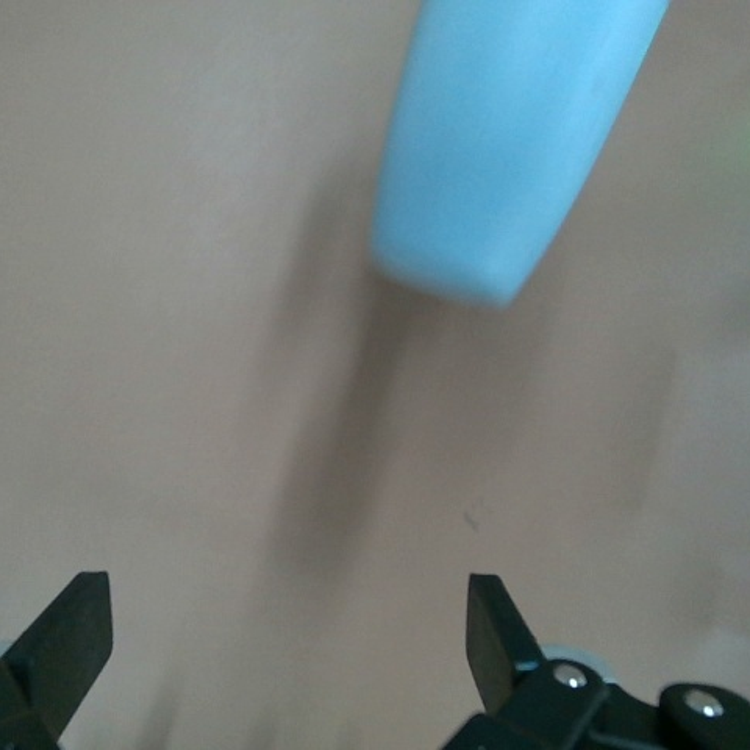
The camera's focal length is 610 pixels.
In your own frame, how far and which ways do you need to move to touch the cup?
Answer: 3.6 inches to the right, 6.3 inches up and 4.6 inches forward
